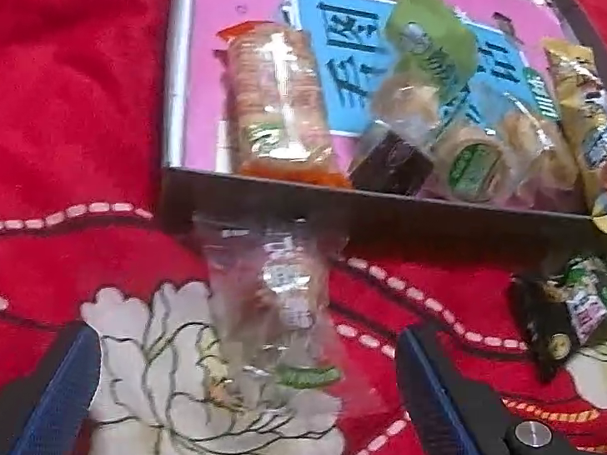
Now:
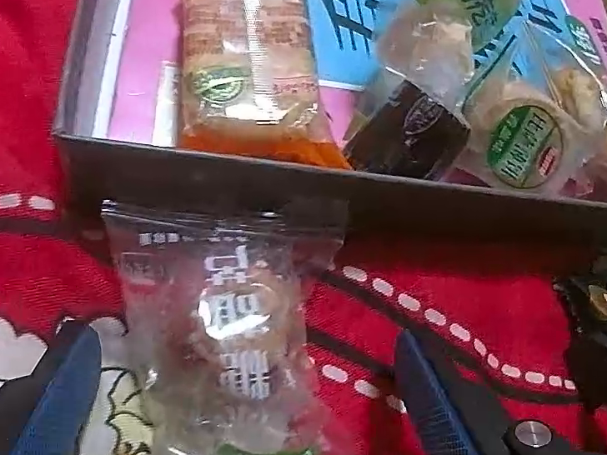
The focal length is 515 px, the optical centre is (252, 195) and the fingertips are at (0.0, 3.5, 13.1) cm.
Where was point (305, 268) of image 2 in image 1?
[325, 256]
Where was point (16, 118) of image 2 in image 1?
[115, 153]
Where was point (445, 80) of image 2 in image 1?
[417, 129]
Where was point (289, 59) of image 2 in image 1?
[310, 117]
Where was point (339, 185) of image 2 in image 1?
[346, 200]
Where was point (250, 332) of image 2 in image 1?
[297, 288]
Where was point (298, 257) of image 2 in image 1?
[320, 249]
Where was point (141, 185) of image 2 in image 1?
[214, 200]
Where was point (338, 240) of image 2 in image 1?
[345, 238]
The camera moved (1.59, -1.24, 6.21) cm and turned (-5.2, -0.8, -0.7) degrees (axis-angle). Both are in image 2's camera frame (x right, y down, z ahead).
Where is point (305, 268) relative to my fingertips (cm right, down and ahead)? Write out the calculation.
Match in image 1: (325, 256)
Lens distortion: small
Corrected for the turn = (325, 256) rotated by (5.2, 0.8, 0.7) degrees = (331, 210)
Shift in y = 210 - 268 = -58 px
Pixels from centre = 210 - 195 = 15 px
Depth = (focal length * move down - pixels from centre * move ahead) / shift = (515 * (-1.24) - 15 * 6.21) / (-58) = (-638.6 - 93.15) / (-58) = -731.75 / (-58) = 12.6 cm
Right of the camera = (x - centre x) * depth / focal length = (305 - 252) * 12.6 / 515 = 1.3 cm
Down from the camera = (y - centre y) * depth / focal length = (268 - 195) * 12.6 / 515 = 1.8 cm
From the fingertips = (right, down, depth) - fingertips = (1.3, 1.8, 12.6) - (0.0, 3.5, 13.1) = (1.3, -1.7, -0.5) cm
Is that point where the fingertips would close? maybe
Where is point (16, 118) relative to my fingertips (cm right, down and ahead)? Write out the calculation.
Match in image 1: (115, 153)
Lens distortion: too large to triangulate
Estimated depth ~ 13.2 cm
Right of the camera ~ -6.6 cm
Down from the camera ~ -2.1 cm
From the fingertips = (right, down, depth) - fingertips = (-6.6, -2.1, 13.2) - (0.0, 3.5, 13.1) = (-6.6, -5.6, 0.1) cm
Is that point where the fingertips would close? no
